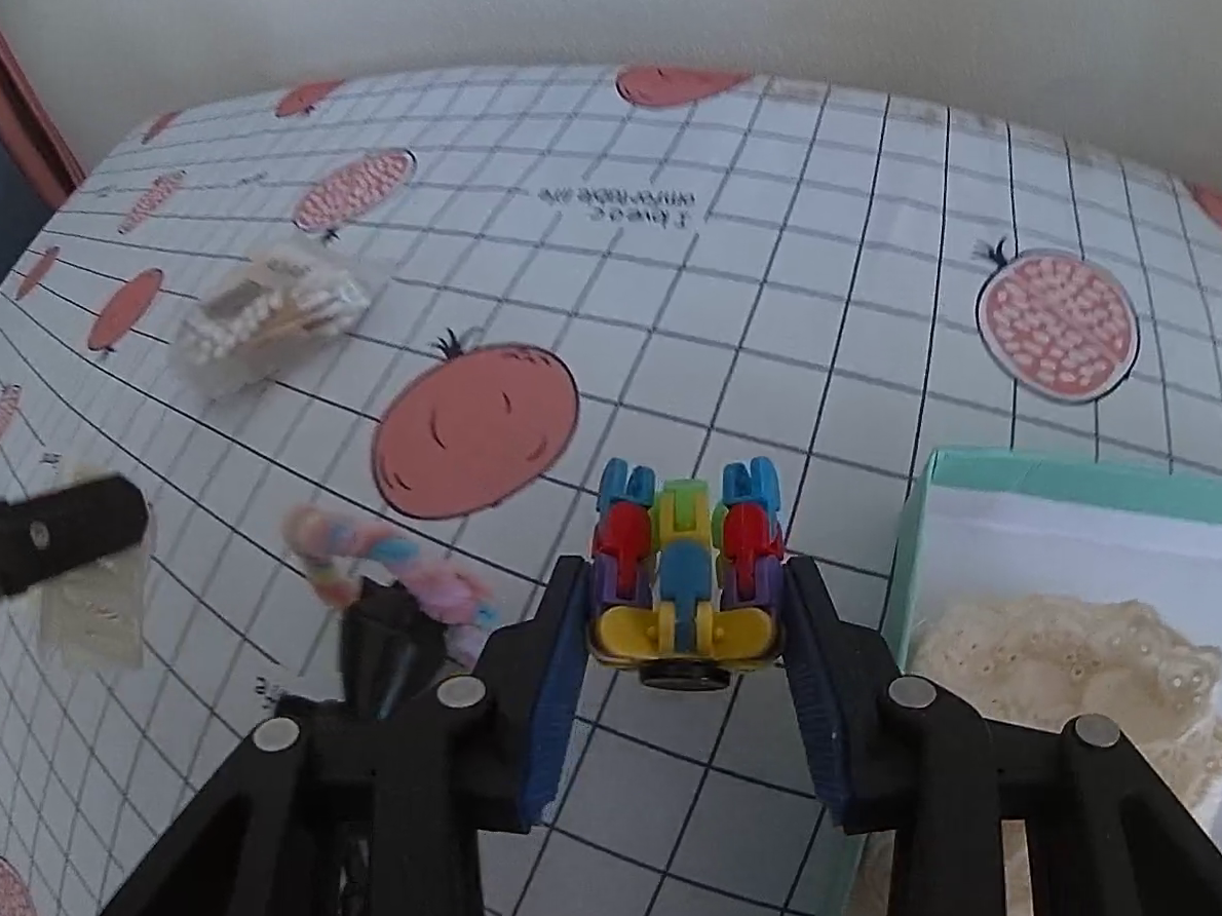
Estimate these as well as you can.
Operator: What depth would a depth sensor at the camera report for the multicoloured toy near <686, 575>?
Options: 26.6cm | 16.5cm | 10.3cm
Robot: 10.3cm
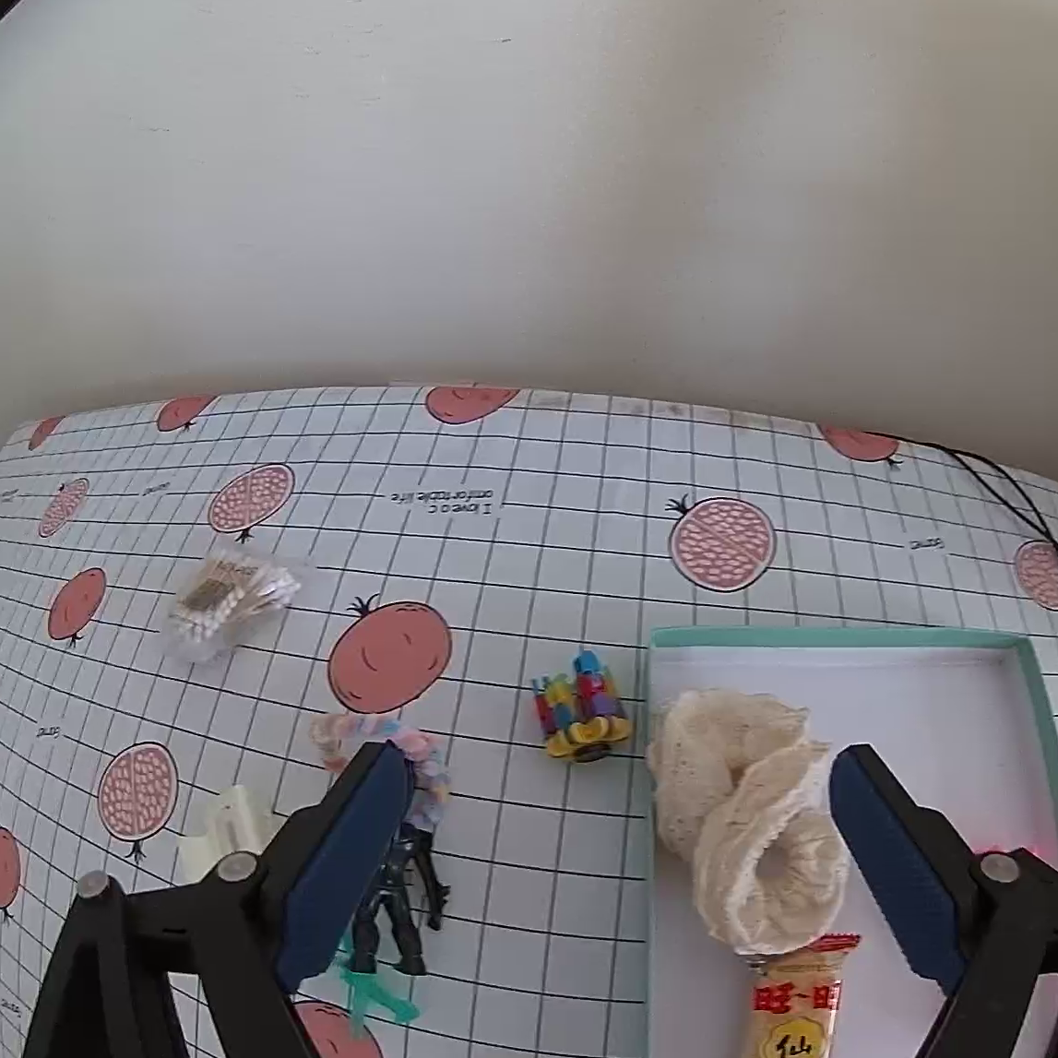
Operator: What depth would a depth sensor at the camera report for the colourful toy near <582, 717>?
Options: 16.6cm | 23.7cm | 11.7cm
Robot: 23.7cm
